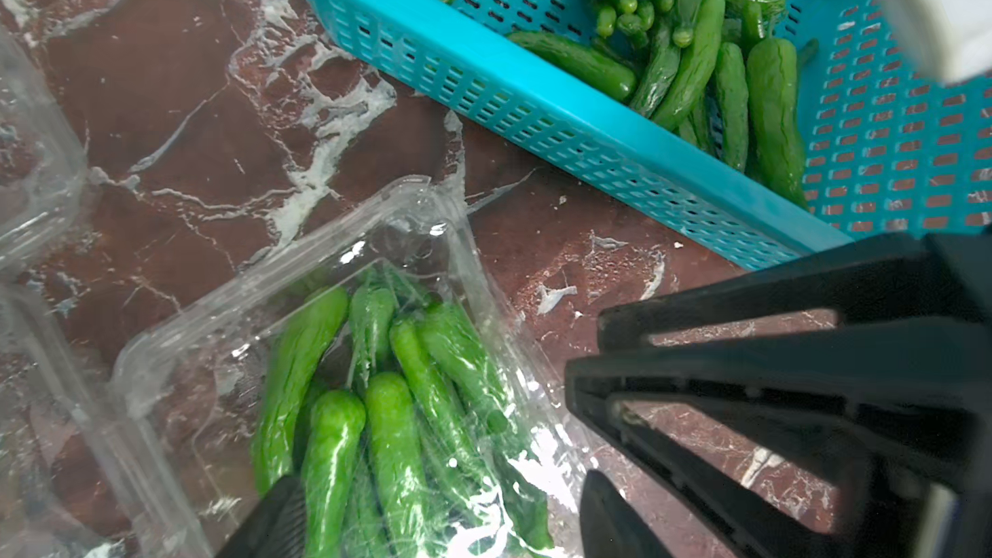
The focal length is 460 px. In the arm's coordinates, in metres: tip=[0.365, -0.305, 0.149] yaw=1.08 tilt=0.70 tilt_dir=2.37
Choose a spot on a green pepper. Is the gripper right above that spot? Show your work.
Green pepper: at (611, 77)
Where the gripper would land: (387, 413)
Offset right in the image ≈ 0.118 m
Offset up in the image ≈ 0.156 m
Image right, in the arm's axes = (cos(yaw), sin(yaw)) = (cos(1.08), sin(1.08)) = (0.471, 0.882)
Image up, in the arm's axes = (-sin(yaw), cos(yaw)) = (-0.882, 0.471)
Move = offset right · image right + offset up · image up = 0.118 · (0.471, 0.882) + 0.156 · (-0.882, 0.471) = (-0.082, 0.178) m
Goal = tip + move = (0.365, -0.305) + (-0.082, 0.178) = (0.283, -0.127) m
Length of the move = √((-0.082)² + 0.178²) = 0.196 m
Lined up (within 0.02 m)? 0.196 ≥ 0.02, so no
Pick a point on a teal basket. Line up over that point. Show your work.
Teal basket: at (927, 156)
Where the gripper would land: (387, 413)
Offset right in the image ≈ 0.254 m
Offset up in the image ≈ 0.108 m
Image right, in the arm's axes = (cos(yaw), sin(yaw)) = (cos(1.08), sin(1.08)) = (0.471, 0.882)
Image up, in the arm's axes = (-sin(yaw), cos(yaw)) = (-0.882, 0.471)
Move = offset right · image right + offset up · image up = 0.254 · (0.471, 0.882) + 0.108 · (-0.882, 0.471) = (0.024, 0.275) m
Goal = tip + move = (0.365, -0.305) + (0.024, 0.275) = (0.389, -0.030) m
Length of the move = √(0.024² + 0.275²) = 0.276 m
Lined up before the move (within 0.02 m)? 0.276 ≥ 0.02, so no
